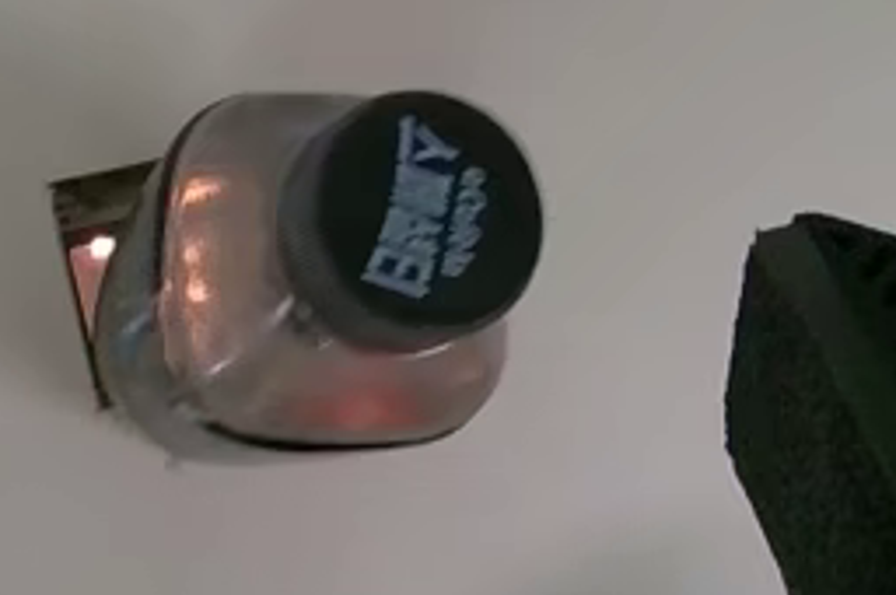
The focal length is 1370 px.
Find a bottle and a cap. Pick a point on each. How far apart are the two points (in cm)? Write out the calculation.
Bottle: at (320, 267), depth ≈ 20.3 cm
Cap: at (407, 208), depth ≈ 20.7 cm
Gap in the image plane ≈ 1.6 cm
Depth gap = 20.7 − 20.3 = 0.4 cm
Straight-line distance = √(gap in the image plane² + depth gap²) = √(1.6² + 0.4²) = 1.6 cm
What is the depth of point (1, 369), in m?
0.343
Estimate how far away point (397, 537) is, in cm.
36.2
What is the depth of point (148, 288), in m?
0.250
